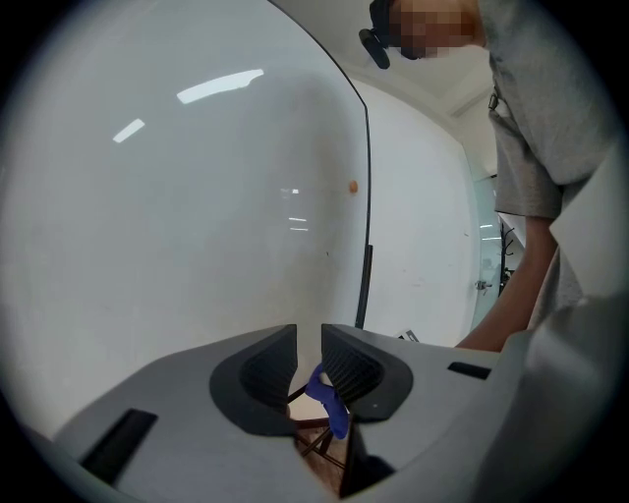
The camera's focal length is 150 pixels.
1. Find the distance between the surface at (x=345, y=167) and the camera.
From where the picture was taken, the surface at (x=345, y=167) is about 31.7 centimetres away.
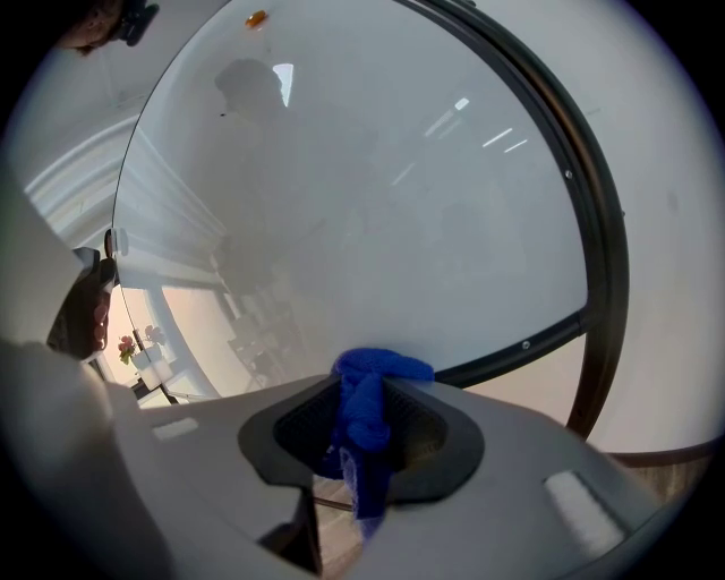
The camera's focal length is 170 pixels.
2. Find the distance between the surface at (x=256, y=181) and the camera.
From where the picture was taken, the surface at (x=256, y=181) is about 10.3 centimetres away.
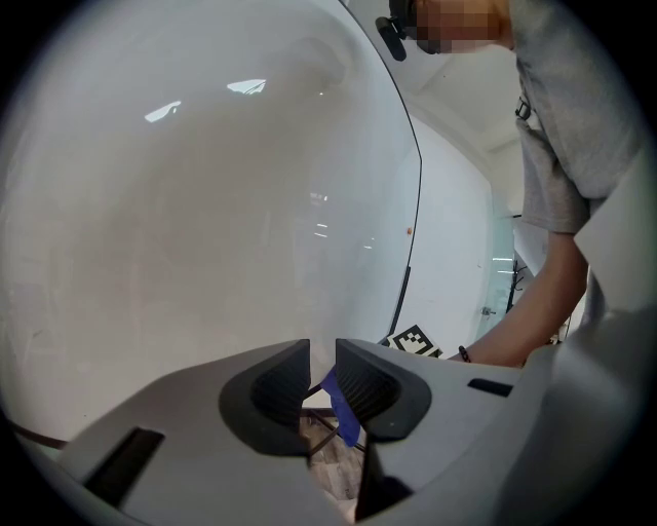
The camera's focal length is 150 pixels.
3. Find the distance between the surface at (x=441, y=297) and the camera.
From where the picture was taken, the surface at (x=441, y=297) is about 104.0 centimetres away.
